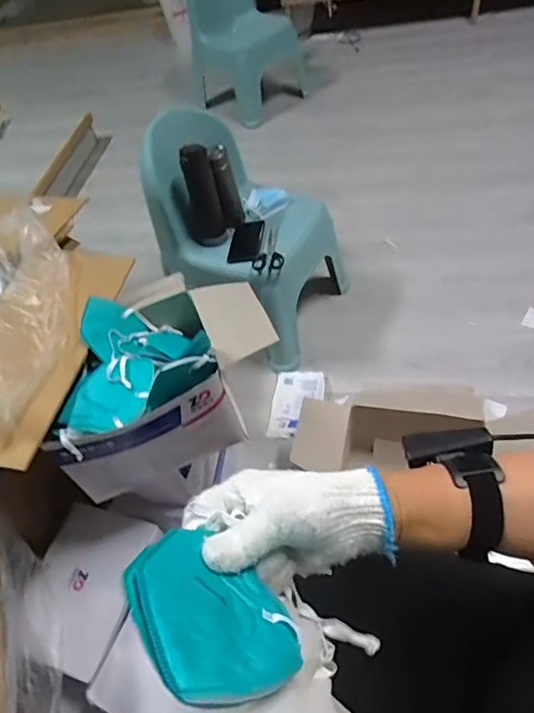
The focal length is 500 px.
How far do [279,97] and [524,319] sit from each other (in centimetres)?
172.1

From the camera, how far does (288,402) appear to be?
4.213 feet

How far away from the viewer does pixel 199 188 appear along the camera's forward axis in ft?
3.875

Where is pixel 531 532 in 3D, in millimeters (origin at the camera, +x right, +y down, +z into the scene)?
(181, 121, 340)

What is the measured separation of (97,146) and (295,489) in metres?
2.427

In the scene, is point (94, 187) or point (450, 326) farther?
point (94, 187)

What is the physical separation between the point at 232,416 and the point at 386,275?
36.91 inches

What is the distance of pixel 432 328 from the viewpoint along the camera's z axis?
1.386 metres

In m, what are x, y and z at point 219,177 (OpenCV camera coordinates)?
(-0.114, -0.428, 1.185)

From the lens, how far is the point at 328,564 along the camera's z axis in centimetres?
36.1

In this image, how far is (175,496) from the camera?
0.960 meters

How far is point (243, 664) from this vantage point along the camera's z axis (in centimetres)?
25.1

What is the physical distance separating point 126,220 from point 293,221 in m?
1.068

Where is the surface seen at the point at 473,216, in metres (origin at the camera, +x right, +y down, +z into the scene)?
(0.716, -0.485, 1.717)

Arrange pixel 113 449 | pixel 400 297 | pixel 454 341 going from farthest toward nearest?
pixel 400 297, pixel 454 341, pixel 113 449

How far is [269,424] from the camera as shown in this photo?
125.2 centimetres

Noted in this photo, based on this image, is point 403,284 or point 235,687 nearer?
point 235,687

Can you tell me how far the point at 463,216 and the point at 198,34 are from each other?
4.690 ft

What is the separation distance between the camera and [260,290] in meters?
1.214

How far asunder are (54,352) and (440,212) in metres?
1.466

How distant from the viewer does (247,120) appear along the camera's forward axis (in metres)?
2.188

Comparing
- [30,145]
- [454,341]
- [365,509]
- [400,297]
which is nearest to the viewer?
[365,509]
